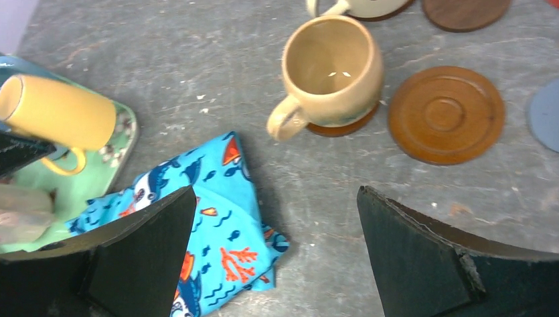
more distant of the yellow cup at pixel (57, 111) / the blue-grey coaster at pixel (548, 114): yellow cup
the blue-grey coaster at pixel (548, 114) / the beige cup at pixel (333, 72) distance (mm): 214
farther one between the ringed brown coaster at pixel (446, 114) and the spot at (108, 11): spot at (108, 11)
the beige cup at pixel (333, 72) depth from viewpoint (mm): 328
